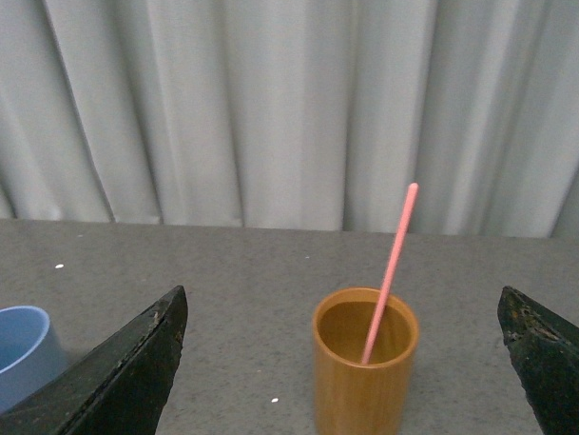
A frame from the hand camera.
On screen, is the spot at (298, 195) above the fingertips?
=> yes
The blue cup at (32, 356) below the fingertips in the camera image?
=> yes
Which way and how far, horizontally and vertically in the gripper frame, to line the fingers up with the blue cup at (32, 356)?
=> left: 8.7 inches, down: 6.9 inches
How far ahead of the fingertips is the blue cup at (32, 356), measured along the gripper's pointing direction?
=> 4.8 inches
